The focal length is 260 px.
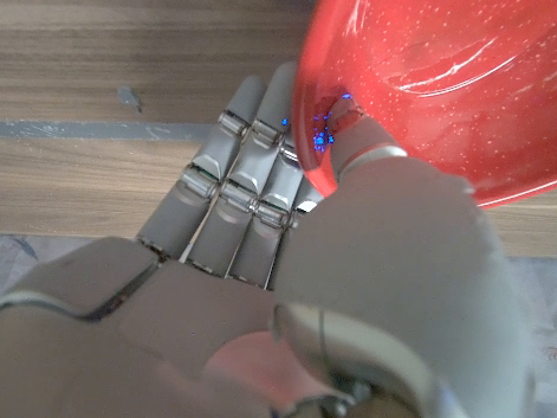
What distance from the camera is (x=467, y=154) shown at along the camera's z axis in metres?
0.148

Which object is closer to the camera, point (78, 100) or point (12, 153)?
point (78, 100)

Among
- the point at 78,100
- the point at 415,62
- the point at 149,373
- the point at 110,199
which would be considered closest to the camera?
the point at 149,373

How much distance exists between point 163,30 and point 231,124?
0.219ft

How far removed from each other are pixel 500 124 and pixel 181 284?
0.165m

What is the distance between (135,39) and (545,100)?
0.201 m

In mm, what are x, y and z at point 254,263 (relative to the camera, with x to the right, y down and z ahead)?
(-10, 20, 103)

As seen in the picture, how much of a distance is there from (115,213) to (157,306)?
1.057 ft

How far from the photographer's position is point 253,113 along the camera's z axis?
0.116 m

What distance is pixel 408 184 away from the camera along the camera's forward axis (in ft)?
0.212

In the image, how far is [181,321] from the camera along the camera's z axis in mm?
58

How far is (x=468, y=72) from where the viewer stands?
137mm

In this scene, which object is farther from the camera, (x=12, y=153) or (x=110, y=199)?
(x=110, y=199)

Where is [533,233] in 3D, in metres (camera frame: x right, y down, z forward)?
(0.331, 0.031, 0.374)

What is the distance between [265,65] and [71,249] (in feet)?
1.440

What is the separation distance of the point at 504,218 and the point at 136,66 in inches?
15.67

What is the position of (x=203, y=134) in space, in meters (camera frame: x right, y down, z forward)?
(-0.058, -0.052, 0.198)

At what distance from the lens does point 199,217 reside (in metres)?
0.100

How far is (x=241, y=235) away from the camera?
0.347 ft

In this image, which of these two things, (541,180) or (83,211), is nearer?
(541,180)

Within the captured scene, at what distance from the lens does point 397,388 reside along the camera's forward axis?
4.2cm

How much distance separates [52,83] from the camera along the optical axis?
0.156 m

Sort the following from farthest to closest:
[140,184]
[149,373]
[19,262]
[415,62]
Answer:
[19,262], [140,184], [415,62], [149,373]
